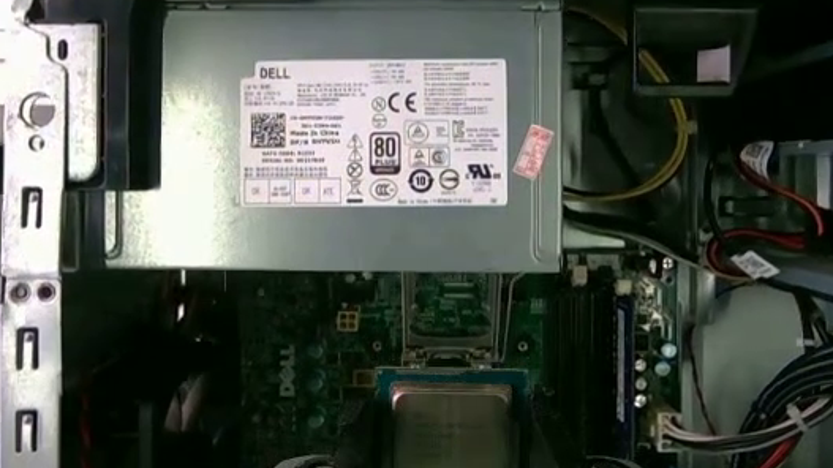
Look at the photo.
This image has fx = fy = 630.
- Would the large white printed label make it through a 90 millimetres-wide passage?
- Yes.
